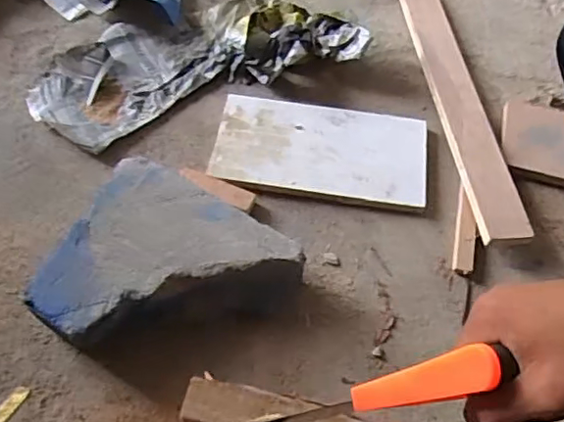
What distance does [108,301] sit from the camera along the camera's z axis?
1.833 feet

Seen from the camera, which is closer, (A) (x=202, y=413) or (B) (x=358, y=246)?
(A) (x=202, y=413)

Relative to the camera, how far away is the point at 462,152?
71.6cm

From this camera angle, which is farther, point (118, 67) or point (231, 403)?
point (118, 67)

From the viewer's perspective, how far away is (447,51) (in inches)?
32.05

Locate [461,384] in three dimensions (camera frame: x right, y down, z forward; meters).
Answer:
(0.091, 0.088, 0.288)

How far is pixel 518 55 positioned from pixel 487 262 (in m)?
0.369

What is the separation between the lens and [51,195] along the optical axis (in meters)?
0.699

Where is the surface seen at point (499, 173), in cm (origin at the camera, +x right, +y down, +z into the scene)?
(27.2, -4.7, 70.0)

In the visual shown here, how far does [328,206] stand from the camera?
2.310ft

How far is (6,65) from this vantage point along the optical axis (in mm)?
798

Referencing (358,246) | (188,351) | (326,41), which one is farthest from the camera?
(326,41)

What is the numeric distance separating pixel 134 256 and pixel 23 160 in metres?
0.250

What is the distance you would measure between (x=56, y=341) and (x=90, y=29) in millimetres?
467

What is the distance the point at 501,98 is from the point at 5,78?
2.296 feet

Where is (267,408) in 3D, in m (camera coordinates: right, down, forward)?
(-0.014, 0.189, 0.544)

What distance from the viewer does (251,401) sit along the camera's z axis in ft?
1.791

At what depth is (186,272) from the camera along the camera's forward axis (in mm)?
581

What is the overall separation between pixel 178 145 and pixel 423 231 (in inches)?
13.10

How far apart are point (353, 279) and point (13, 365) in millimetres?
376

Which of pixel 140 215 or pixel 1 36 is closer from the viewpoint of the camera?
pixel 140 215

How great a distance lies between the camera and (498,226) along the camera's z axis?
647 mm

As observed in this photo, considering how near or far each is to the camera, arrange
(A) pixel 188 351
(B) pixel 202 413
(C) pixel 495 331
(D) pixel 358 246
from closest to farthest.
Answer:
(C) pixel 495 331 → (B) pixel 202 413 → (A) pixel 188 351 → (D) pixel 358 246
